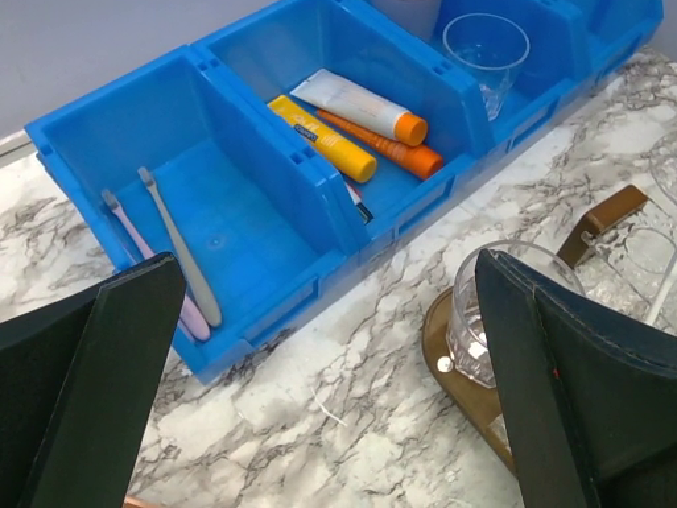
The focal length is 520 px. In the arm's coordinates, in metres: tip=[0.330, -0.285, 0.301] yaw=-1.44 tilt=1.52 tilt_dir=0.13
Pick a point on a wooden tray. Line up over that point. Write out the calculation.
Wooden tray: pixel (438, 335)
Spot straight below the gripper: (340, 456)
Error right in the image ~ 0.076 m
Error up in the image ~ 0.080 m
Image right, in the arm's axes = (cos(yaw), sin(yaw)) = (cos(-1.44), sin(-1.44)) = (0.130, -0.991)
Image up, in the arm's axes = (-sin(yaw), cos(yaw)) = (0.991, 0.130)
Move = error right * image right + error up * image up = 0.076 * (0.130, -0.991) + 0.080 * (0.991, 0.130) = (0.089, -0.065) m
New position = tip + move = (0.330, -0.285) + (0.089, -0.065) = (0.419, -0.350) m
Length of the move = sqrt(0.089**2 + (-0.065)**2) = 0.110 m
Lined up before the move (within 0.02 m)? 0.110 >= 0.02, so no
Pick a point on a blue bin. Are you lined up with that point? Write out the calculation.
Blue bin: pixel (243, 205)
Spot straight below the gripper: (340, 456)
Error right in the image ~ -0.094 m
Error up in the image ~ 0.217 m
Image right, in the arm's axes = (cos(yaw), sin(yaw)) = (cos(-1.44), sin(-1.44)) = (0.130, -0.991)
Image up, in the arm's axes = (-sin(yaw), cos(yaw)) = (0.991, 0.130)
Move = error right * image right + error up * image up = -0.094 * (0.130, -0.991) + 0.217 * (0.991, 0.130) = (0.203, 0.121) m
New position = tip + move = (0.330, -0.285) + (0.203, 0.121) = (0.533, -0.164) m
Length of the move = sqrt(0.203**2 + 0.121**2) = 0.236 m
Lined up (within 0.02 m)? 0.236 >= 0.02, so no
